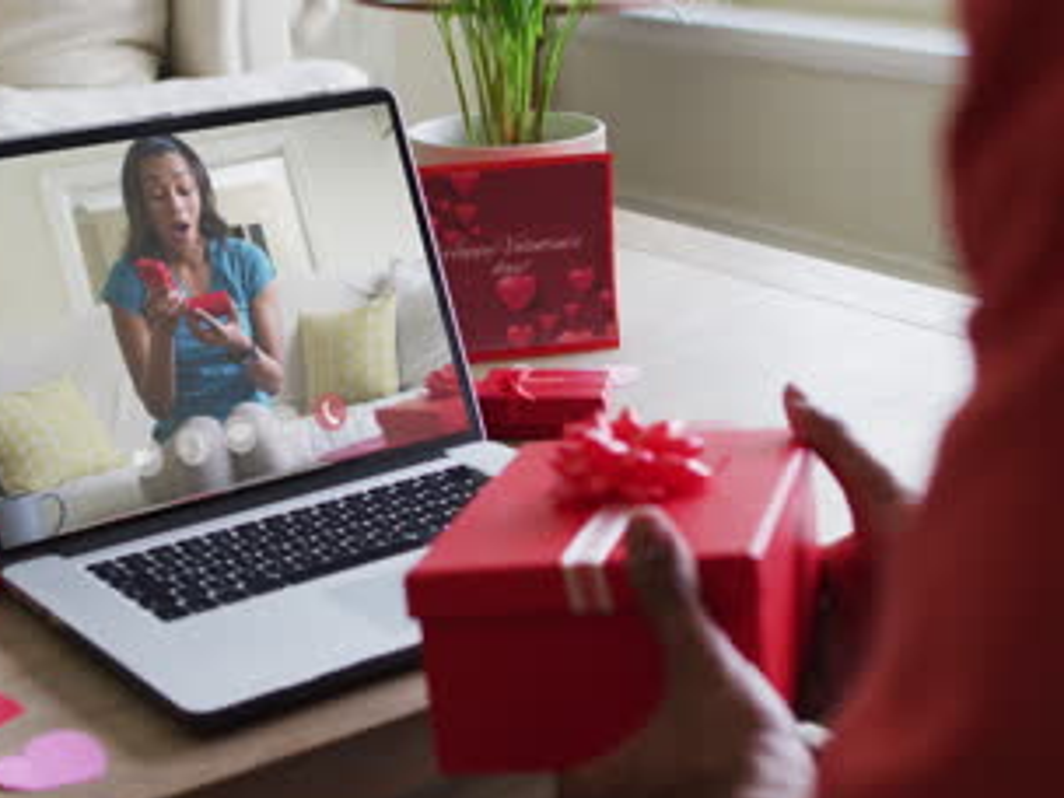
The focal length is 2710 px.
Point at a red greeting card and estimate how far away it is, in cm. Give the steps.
Pixel: (526, 253)
Edges: (495, 162), (565, 351)
Apparent span = sqrt((565 - 495)**2 + (351 - 162)**2) = 202 px
Real span ~ 14.0 cm
Distance from the camera = focal length * real span / apparent span = 2710 * 14.0 / 202 = 187.8 cm
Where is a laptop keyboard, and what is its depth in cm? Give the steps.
Pixel: (292, 544)
Edges: (120, 593), (484, 481)
Apparent span = sqrt((484 - 120)**2 + (593 - 481)**2) = 381 px
Real span ~ 20.8 cm
Distance from the camera = focal length * real span / apparent span = 2710 * 20.8 / 381 = 147.9 cm
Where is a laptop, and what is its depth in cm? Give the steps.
Pixel: (204, 383)
Edges: (92, 131), (330, 691)
Apparent span = sqrt((330 - 92)**2 + (691 - 131)**2) = 608 px
Real span ~ 34.4 cm
Distance from the camera = focal length * real span / apparent span = 2710 * 34.4 / 608 = 153.3 cm
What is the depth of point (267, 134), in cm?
161.0
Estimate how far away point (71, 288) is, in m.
1.524
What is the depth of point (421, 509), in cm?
152.1
